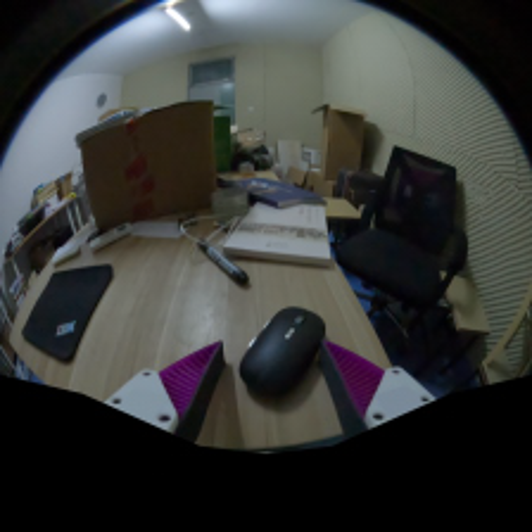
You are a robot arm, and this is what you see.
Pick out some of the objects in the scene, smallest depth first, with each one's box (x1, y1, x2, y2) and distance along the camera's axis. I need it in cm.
1. black computer mouse: [240, 306, 325, 397], 15.5 cm
2. black pen: [197, 240, 249, 285], 31.0 cm
3. white book: [223, 202, 332, 266], 38.3 cm
4. brown cardboard box: [81, 102, 216, 230], 43.4 cm
5. clear plastic container: [211, 188, 249, 223], 46.4 cm
6. blue book: [235, 178, 325, 209], 52.6 cm
7. green box: [214, 116, 233, 173], 81.5 cm
8. black office chair: [337, 147, 468, 337], 89.3 cm
9. brown cardboard box: [314, 104, 366, 183], 153.9 cm
10. brown cardboard box: [304, 171, 335, 197], 220.6 cm

